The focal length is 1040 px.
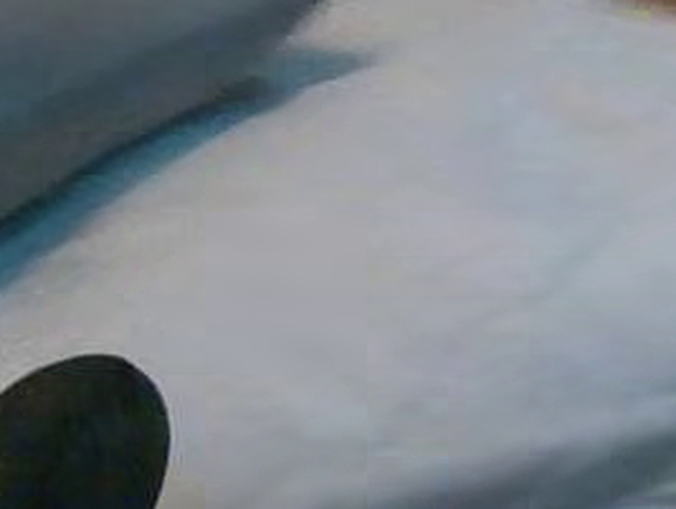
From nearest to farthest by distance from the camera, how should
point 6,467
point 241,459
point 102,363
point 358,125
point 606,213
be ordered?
1. point 6,467
2. point 102,363
3. point 241,459
4. point 606,213
5. point 358,125

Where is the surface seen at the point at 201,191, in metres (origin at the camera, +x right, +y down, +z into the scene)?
(-0.068, -0.031, 0.532)

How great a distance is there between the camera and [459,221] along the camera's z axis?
1.614ft

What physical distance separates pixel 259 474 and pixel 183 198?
172 millimetres

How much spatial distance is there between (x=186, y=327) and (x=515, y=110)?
22.9 cm

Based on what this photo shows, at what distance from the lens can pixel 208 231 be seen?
503mm

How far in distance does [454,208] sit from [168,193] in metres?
0.14

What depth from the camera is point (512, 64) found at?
2.027 ft

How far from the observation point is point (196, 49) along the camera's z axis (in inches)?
21.37

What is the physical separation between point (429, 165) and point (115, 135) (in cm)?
15.9

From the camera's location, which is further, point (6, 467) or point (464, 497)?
point (464, 497)

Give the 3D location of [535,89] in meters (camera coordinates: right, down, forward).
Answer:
(0.111, -0.091, 0.588)

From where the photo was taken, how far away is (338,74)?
626mm

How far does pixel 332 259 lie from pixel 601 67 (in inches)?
8.91

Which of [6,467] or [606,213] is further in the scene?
[606,213]

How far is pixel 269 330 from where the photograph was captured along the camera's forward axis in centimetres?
44.8

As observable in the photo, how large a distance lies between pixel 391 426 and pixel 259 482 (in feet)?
0.19

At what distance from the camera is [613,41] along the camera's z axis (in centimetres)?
63.0

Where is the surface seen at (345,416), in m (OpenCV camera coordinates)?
(0.003, 0.066, 0.418)

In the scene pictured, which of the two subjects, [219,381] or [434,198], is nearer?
[219,381]

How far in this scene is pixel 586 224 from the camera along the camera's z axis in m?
0.48

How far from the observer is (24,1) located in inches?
18.83

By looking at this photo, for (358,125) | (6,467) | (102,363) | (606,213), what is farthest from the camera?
(358,125)
